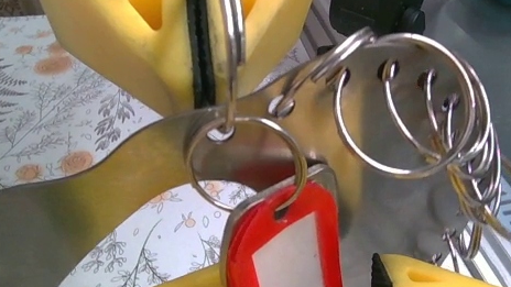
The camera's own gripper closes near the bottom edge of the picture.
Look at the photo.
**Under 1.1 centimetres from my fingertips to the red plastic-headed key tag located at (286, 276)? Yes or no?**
no

